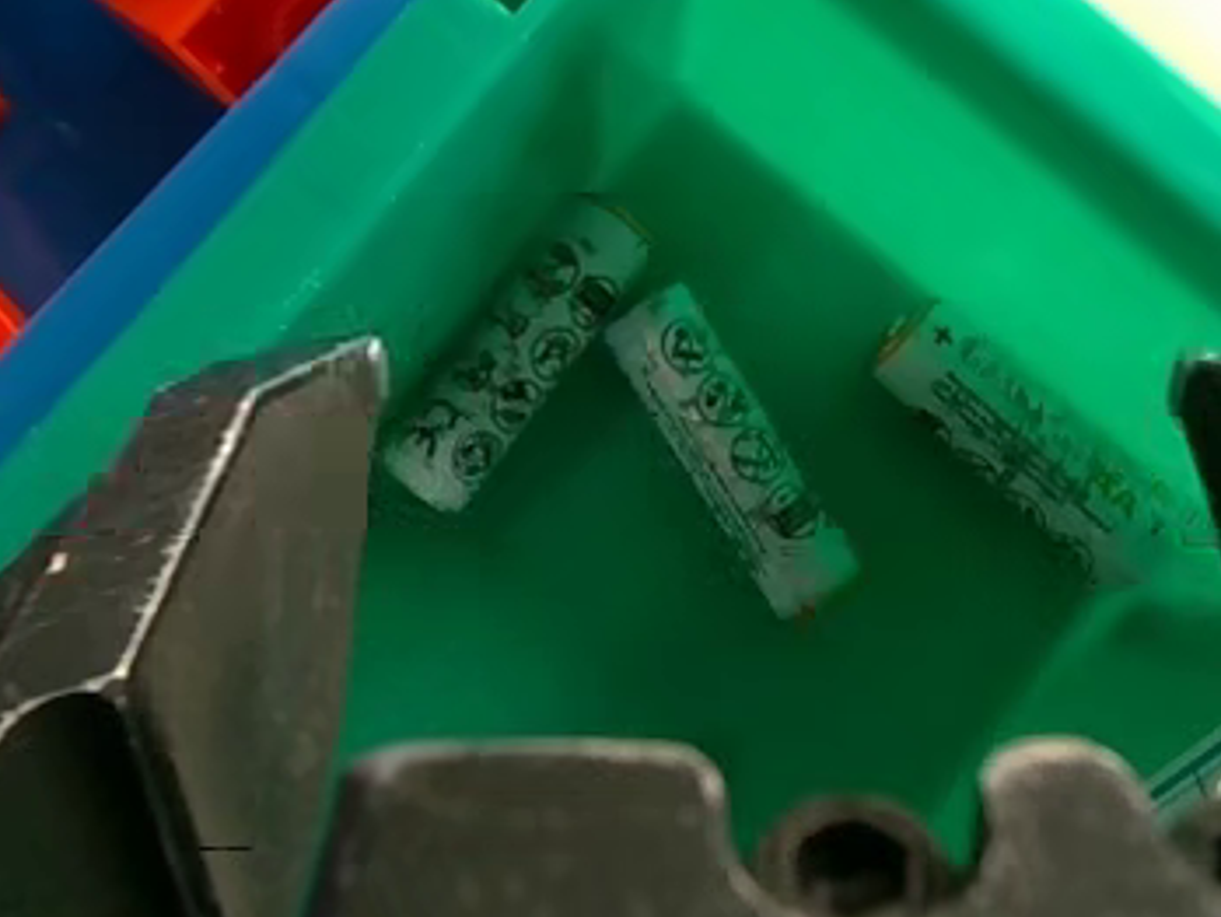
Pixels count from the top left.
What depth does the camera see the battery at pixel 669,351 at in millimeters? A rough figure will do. 182 mm
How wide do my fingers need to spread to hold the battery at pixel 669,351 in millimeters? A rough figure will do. 12 mm
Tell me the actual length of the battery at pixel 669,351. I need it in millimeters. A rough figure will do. 45 mm
